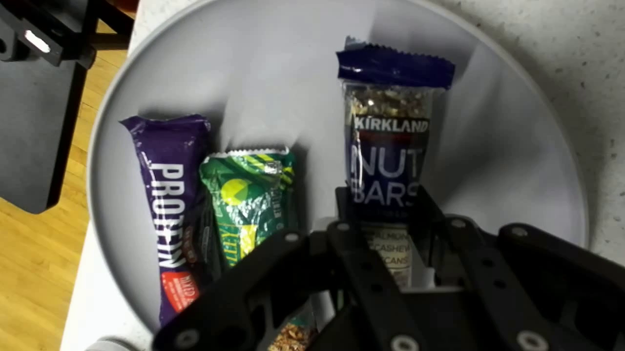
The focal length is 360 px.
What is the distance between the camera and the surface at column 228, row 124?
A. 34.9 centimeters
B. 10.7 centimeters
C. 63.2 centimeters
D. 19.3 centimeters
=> D.
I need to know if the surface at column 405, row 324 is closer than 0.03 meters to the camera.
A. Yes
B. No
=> B.
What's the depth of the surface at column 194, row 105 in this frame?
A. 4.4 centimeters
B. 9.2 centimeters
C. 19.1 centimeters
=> C.
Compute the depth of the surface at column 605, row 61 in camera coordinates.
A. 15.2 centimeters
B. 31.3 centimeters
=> A.
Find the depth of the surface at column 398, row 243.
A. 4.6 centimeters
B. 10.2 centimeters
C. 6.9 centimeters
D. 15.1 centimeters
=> D.
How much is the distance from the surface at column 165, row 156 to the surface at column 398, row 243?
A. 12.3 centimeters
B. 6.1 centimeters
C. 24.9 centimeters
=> A.
